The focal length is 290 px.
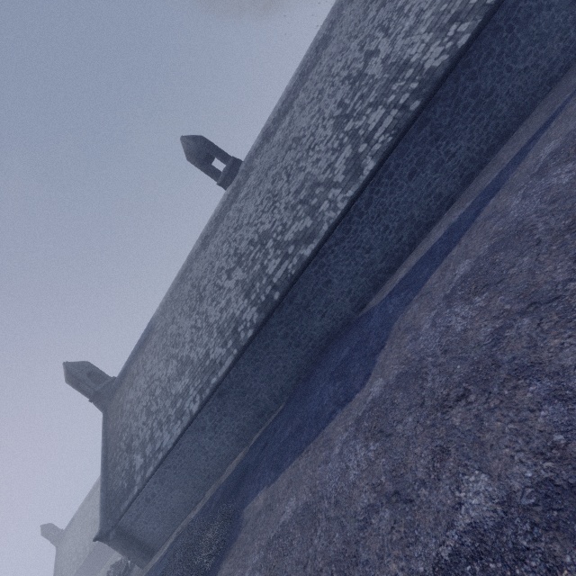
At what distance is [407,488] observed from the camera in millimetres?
4008

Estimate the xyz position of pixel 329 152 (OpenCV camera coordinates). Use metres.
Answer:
(1.68, -5.44, 11.56)

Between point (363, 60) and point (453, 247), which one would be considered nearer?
point (453, 247)

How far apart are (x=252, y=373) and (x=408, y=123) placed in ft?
36.0

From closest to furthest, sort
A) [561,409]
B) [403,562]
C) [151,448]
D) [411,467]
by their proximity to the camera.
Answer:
1. [561,409]
2. [403,562]
3. [411,467]
4. [151,448]

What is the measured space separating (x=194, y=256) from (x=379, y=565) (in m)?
17.2

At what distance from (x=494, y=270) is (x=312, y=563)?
599 cm

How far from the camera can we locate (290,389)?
12.5 m

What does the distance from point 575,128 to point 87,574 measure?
235 ft

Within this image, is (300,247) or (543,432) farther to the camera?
(300,247)

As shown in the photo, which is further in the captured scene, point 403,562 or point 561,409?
point 403,562

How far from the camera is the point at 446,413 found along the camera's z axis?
4234mm

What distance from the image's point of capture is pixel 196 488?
48.3 ft

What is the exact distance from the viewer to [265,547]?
628 centimetres

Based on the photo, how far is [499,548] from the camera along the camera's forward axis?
8.75 feet

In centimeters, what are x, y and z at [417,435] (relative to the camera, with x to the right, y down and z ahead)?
(201, 229, 448)

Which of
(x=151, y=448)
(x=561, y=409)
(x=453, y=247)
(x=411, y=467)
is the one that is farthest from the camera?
(x=151, y=448)

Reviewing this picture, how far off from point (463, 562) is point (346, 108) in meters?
13.2

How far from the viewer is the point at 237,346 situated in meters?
12.4

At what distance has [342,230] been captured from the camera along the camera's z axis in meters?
10.5

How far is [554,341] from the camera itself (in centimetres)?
348

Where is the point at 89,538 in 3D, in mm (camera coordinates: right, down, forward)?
(-30491, 38511, 44250)

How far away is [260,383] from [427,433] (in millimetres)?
9152
